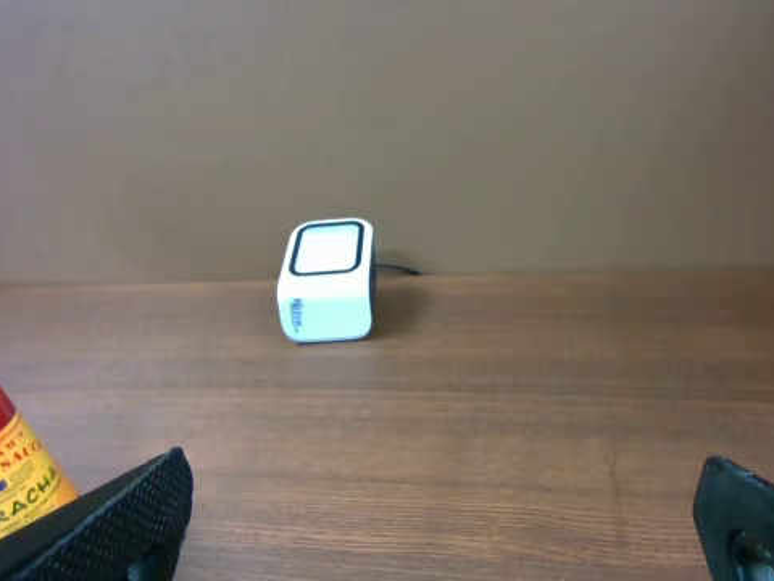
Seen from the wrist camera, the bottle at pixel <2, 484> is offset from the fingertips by 7.6 in left.
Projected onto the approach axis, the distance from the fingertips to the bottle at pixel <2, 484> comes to 3.8 in.
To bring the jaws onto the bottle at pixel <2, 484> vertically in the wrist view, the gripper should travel 4.0 in down.
